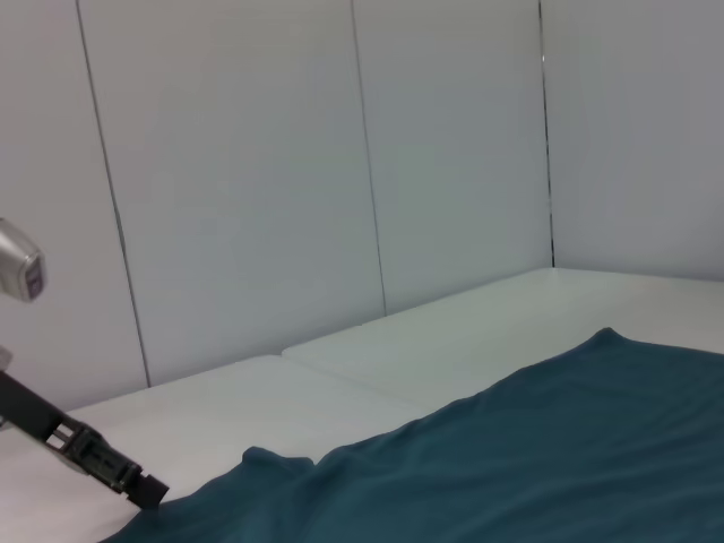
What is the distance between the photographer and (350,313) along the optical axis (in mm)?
1089

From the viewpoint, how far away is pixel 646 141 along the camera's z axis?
3.683 ft

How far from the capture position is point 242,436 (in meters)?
0.698

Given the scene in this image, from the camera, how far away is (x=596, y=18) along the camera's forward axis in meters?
1.149

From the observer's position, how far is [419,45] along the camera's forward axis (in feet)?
3.631

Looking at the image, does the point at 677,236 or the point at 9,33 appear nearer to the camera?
the point at 9,33

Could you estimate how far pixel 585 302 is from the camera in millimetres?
1042

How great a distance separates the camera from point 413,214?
113.7 centimetres

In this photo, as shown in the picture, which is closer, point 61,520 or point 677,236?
point 61,520

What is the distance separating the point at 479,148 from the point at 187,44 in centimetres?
52.7

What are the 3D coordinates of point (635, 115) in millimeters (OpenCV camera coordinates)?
(434, -258, 1128)

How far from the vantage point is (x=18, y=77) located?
31.50 inches

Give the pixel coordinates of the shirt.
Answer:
[543,451]

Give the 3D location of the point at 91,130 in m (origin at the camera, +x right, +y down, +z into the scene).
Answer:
(-0.341, -0.176, 0.850)

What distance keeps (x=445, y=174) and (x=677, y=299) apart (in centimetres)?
41.1

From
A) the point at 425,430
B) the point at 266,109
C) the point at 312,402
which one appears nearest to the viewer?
the point at 425,430

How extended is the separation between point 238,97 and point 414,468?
1.953ft

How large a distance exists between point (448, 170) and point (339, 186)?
0.713 ft
